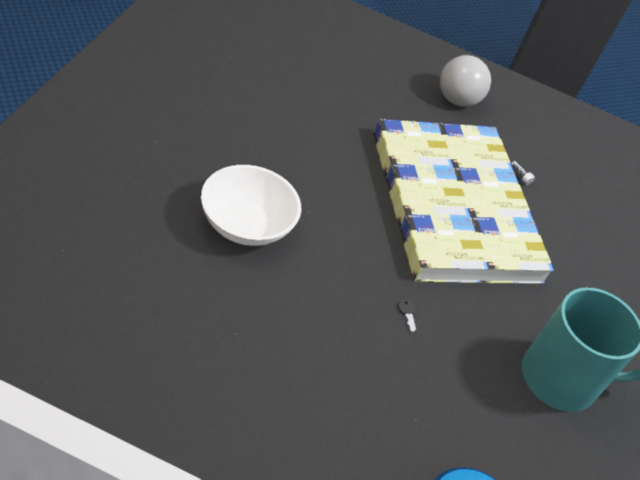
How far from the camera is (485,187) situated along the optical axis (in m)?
1.07

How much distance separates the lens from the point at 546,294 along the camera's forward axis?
1.02 m

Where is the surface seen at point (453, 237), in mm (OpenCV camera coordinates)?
(149, -3, 1005)

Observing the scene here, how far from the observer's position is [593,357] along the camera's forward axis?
2.777ft

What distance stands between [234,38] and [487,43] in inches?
62.71

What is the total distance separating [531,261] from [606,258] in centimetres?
12.7

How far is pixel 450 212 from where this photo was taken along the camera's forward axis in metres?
1.03

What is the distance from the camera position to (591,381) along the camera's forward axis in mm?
872

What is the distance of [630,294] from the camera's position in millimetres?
1047

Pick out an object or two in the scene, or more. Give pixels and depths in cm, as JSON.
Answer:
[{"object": "ball", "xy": [465, 81], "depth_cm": 115.8}, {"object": "key", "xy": [408, 312], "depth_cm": 94.7}]

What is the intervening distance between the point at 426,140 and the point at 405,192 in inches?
4.04

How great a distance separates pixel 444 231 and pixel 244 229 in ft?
0.74

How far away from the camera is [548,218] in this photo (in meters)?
1.10

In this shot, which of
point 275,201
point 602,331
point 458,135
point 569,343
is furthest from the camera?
point 458,135

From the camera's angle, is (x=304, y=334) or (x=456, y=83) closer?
(x=304, y=334)

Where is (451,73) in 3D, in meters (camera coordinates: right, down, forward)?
(0.171, -0.216, 1.166)

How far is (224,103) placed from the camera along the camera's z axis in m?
1.10

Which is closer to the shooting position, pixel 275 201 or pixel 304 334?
pixel 304 334
